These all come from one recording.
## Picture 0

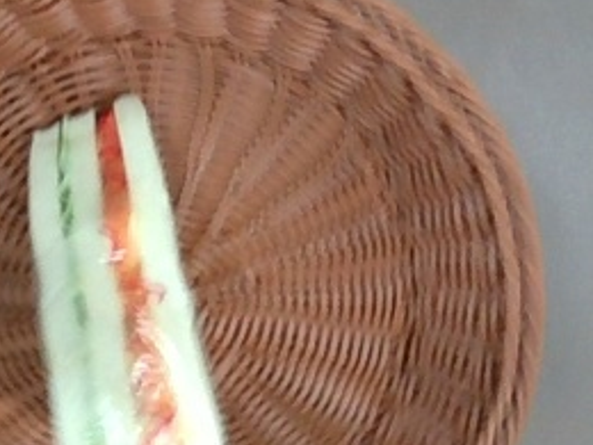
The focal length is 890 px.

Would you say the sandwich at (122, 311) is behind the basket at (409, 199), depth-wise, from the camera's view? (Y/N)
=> N.
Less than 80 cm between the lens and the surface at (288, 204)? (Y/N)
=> Y.
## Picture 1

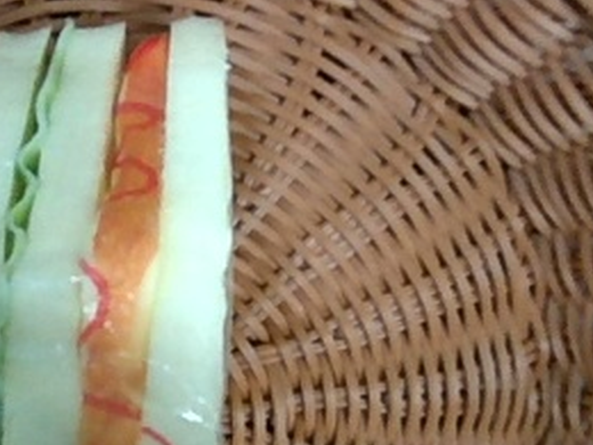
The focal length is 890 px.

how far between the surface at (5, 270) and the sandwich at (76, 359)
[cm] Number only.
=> 1.9
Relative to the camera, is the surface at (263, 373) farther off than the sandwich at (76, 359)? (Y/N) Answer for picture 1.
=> Y.
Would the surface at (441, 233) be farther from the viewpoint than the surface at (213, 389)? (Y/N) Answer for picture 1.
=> Y.
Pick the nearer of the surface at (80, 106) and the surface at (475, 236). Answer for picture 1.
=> surface at (80, 106)
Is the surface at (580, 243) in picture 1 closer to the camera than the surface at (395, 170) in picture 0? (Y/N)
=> Y.
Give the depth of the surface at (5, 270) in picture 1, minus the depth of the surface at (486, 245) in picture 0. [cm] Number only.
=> -20.6
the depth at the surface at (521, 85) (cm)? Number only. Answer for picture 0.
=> 38.9
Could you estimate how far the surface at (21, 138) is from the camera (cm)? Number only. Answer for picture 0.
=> 34.6
